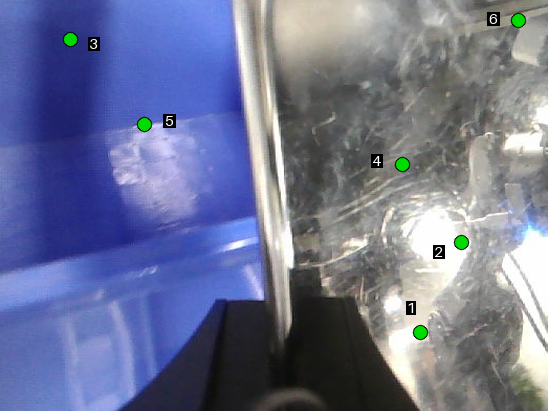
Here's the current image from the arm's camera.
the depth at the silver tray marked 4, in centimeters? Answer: About 15.4 cm
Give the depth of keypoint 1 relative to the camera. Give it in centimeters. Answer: About 17.0 cm
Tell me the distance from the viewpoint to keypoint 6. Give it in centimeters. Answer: About 15.1 cm
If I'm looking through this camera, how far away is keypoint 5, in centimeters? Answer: About 53.5 cm
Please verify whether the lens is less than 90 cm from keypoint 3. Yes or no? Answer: Yes
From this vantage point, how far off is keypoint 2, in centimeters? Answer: About 16.8 cm
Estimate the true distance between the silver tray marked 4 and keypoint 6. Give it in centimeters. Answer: About 5.4 cm
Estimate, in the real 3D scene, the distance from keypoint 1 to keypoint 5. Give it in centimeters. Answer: About 42.7 cm
